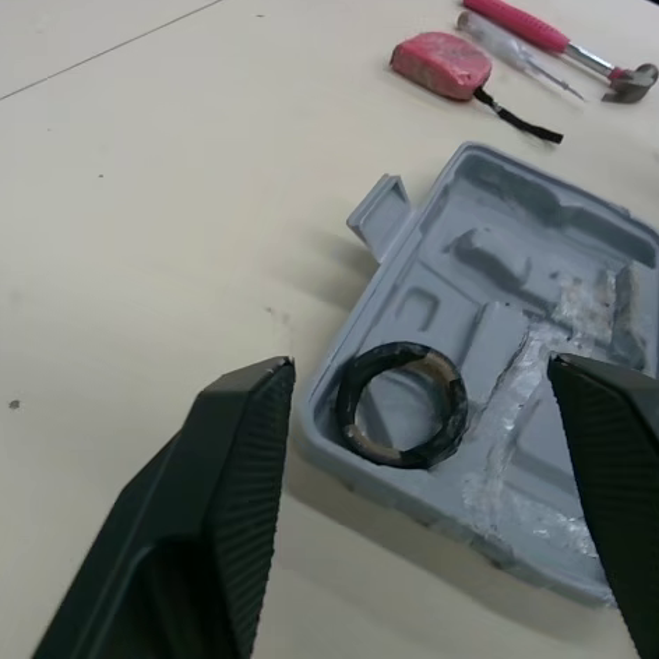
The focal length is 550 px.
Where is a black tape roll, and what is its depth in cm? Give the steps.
Position in the image: (393, 355)
Opposite edges: (338, 394), (466, 415)
Apparent size = sqrt((466 - 338)^2 + (415 - 394)^2) = 130 px
Real size: about 4.2 cm
Depth = focal length * real size / apparent size = 550 * 4.2 / 130 = 17.8 cm
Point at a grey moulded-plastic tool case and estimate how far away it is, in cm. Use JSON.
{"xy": [514, 268], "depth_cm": 24.0}
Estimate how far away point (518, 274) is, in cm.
24.0
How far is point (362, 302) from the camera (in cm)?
19.9
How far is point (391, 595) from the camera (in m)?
0.156
